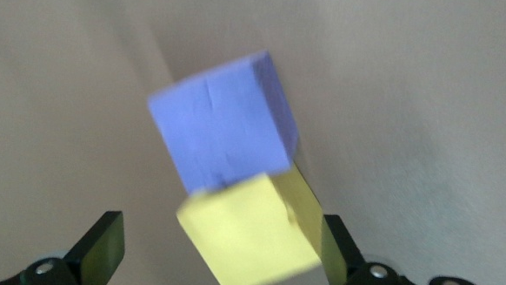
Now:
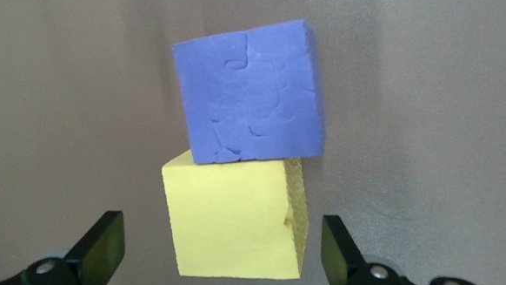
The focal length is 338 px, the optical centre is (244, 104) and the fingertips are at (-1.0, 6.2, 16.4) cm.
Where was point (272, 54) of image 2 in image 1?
[230, 94]
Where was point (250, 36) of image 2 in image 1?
[208, 83]
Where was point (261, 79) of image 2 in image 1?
[226, 116]
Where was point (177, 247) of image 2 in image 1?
[214, 269]
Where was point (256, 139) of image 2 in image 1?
[233, 165]
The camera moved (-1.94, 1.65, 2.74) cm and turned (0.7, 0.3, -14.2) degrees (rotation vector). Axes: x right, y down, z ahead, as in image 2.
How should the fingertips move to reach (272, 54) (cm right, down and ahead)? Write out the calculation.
Same point in image 1: (230, 94)
Lens distortion: small
With the camera's turn undone = (230, 94) rotated by (-0.7, -0.3, 14.2) degrees = (231, 95)
Disparity in x = 231 − 272 = -41 px
Pixels from centre = 231 − 244 = -13 px
Depth = (focal length × move right − pixels from centre × move ahead) ÷ disparity = (338 × (-1.94) − (-13) × 2.74) ÷ (-41) = (-655.72 − (-35.62)) ÷ (-41) = -620.1 ÷ (-41) = 15.1 cm
Right of the camera = (x − centre x) × depth ÷ focal length = (272 − 244) × 15.1 ÷ 338 = 1.3 cm
Down from the camera = (y − centre y) × depth ÷ focal length = (54 − 104) × 15.1 ÷ 338 = -2.2 cm
From the fingertips = (right, down, depth) − fingertips = (1.3, -2.2, 15.1) − (-1.0, 6.2, 16.4) = (2.3, -8.4, -1.3) cm
Between the fingers? no
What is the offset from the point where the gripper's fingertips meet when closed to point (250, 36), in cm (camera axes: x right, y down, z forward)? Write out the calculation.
Same point in image 1: (208, 83)
Lens distortion: small
With the camera's turn undone = (208, 83) rotated by (-0.7, -0.3, 14.2) degrees = (212, 79)
Disparity in y = 79 − 36 = 43 px
Pixels from centre = 79 − 104 = -25 px
Depth = (focal length × move down − pixels from centre × move ahead) ÷ disparity = (338 × 1.65 − (-25) × 2.74) ÷ 43 = (557.7 − (-68.5)) ÷ 43 = 626.2 ÷ 43 = 14.6 cm
Right of the camera = (x − centre x) × depth ÷ focal length = (250 − 244) × 14.6 ÷ 338 = 0.3 cm
Down from the camera = (y − centre y) × depth ÷ focal length = (36 − 104) × 14.6 ÷ 338 = -2.9 cm
From the fingertips = (right, down, depth) − fingertips = (0.3, -2.9, 14.6) − (-1.0, 6.2, 16.4) = (1.3, -9.1, -1.8) cm
Between the fingers? no
